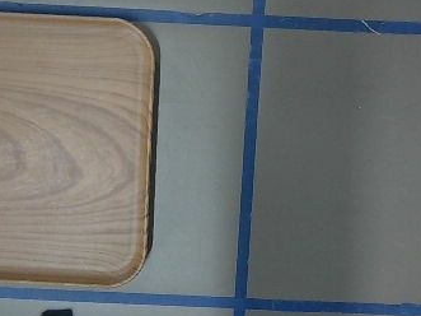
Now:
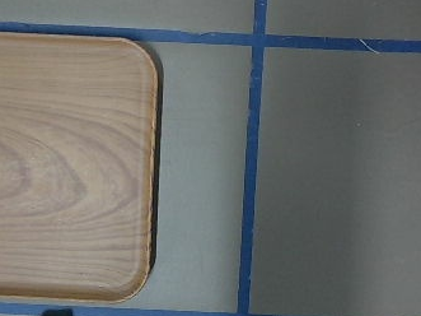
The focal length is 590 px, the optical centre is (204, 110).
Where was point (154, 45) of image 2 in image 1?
[151, 25]
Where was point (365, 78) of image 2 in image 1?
[366, 60]
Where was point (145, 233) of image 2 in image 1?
[142, 217]
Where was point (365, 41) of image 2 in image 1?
[367, 22]
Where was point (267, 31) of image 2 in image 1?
[267, 11]
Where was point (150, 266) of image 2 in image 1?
[147, 250]
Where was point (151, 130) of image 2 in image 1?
[148, 113]
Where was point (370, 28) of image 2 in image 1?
[372, 9]
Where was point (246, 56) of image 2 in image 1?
[245, 37]
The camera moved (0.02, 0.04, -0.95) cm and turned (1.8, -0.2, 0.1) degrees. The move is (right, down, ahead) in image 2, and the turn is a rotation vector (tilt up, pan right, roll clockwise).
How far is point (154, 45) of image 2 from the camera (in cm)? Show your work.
Same point in image 1: (151, 25)
Lens distortion: small
Without the rotation = (151, 25) rotated by (-1.8, 0.2, -0.1) degrees = (153, 44)
Disparity in x = 153 − 154 = -1 px, too small to triangulate
Estimated depth ≈ 49.1 cm
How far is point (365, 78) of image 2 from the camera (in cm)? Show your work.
Same point in image 1: (366, 60)
Lens distortion: small
Without the rotation = (366, 60) rotated by (-1.8, 0.2, -0.1) degrees = (368, 78)
Disparity in x = 368 − 365 = 3 px, too small to triangulate
Estimated depth ≈ 49.3 cm
